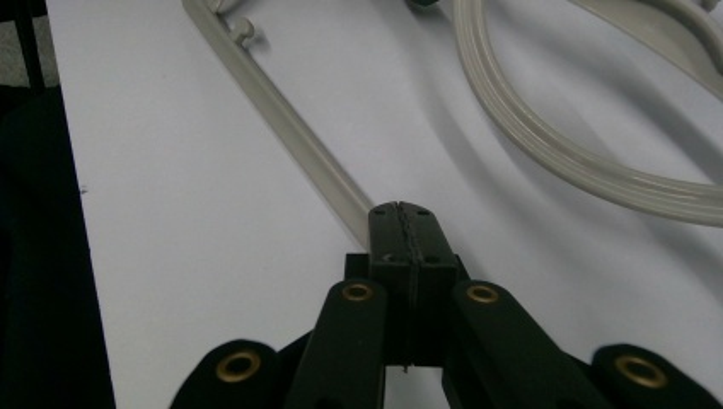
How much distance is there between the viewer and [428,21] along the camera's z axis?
0.16 m

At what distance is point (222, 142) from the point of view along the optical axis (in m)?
0.15

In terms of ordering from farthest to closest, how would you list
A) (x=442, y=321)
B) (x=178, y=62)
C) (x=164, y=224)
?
(x=178, y=62) → (x=164, y=224) → (x=442, y=321)

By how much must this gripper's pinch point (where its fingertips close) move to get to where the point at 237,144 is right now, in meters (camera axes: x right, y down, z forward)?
(-0.060, -0.031, 0.041)

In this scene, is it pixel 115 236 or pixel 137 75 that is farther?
pixel 137 75

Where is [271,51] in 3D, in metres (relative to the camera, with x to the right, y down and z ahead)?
(-0.041, -0.070, 0.170)

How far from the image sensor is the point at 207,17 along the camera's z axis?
0.18 m

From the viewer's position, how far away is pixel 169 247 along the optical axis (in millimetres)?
141

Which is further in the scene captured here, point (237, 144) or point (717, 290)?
point (237, 144)

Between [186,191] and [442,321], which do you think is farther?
[186,191]

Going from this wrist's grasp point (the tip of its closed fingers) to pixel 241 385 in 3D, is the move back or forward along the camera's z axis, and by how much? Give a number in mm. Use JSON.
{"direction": "back", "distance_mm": 64}

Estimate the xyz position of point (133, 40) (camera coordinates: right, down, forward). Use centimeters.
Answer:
(-11.3, -8.2, 18.3)

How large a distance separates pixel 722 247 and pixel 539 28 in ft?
0.34

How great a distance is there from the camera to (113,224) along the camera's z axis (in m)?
0.15

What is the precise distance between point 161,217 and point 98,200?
3.2 centimetres

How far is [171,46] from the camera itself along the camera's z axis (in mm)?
178

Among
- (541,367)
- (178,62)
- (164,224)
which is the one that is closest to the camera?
(541,367)

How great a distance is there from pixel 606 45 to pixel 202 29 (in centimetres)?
17.9

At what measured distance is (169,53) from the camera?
0.18 metres

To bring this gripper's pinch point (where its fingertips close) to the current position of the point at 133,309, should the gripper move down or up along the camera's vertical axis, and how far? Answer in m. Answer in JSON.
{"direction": "down", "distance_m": 0.032}

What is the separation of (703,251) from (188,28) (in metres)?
0.23

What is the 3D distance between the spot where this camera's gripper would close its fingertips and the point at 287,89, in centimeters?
8.5

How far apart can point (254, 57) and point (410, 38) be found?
7.1 cm

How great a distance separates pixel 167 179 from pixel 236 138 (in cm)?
3.2

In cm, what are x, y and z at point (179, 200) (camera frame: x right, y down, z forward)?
(-7.2, -0.2, 14.8)

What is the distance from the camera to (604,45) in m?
0.15

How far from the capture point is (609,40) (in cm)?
14.9
